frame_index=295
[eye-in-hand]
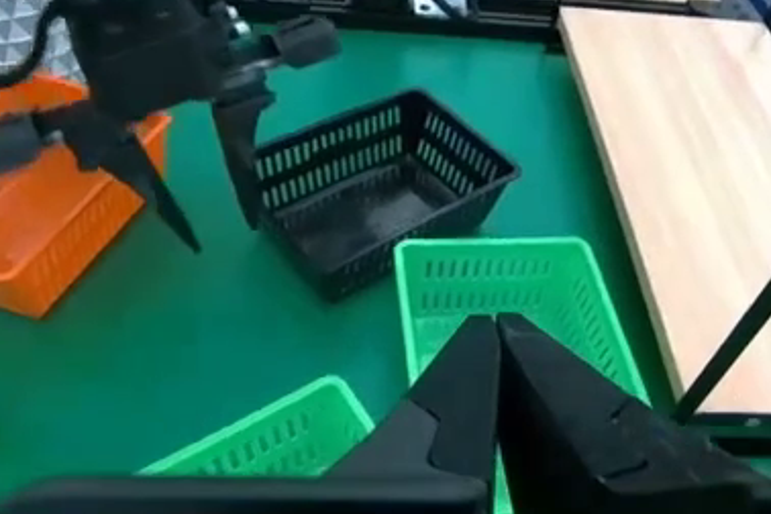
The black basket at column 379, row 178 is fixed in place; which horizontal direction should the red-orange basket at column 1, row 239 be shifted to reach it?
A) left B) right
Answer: B) right
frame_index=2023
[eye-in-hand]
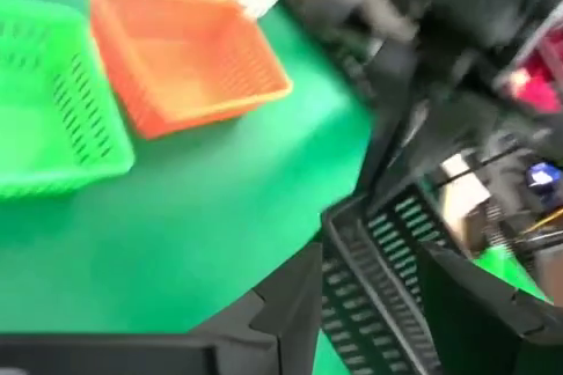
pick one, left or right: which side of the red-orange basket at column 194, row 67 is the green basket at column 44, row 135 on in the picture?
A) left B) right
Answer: A) left
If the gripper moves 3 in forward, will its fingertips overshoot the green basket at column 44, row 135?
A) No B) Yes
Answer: A) No
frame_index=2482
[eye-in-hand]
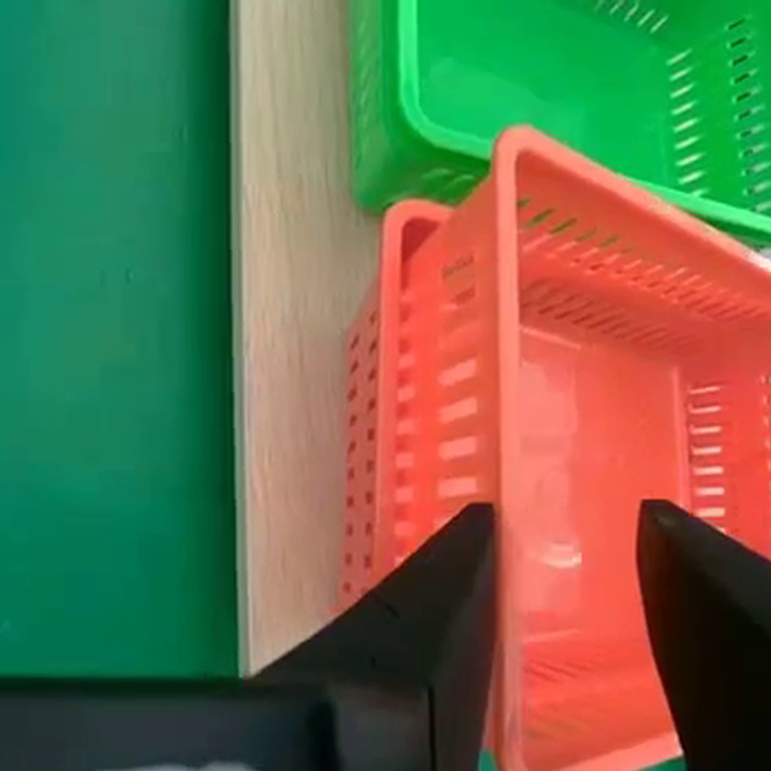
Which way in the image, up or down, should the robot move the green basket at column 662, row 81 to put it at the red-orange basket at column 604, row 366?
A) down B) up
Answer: A) down
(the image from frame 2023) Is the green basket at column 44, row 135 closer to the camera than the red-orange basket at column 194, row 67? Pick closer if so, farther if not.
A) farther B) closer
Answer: B) closer
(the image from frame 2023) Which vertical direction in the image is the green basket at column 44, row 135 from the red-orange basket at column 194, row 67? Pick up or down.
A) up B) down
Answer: B) down
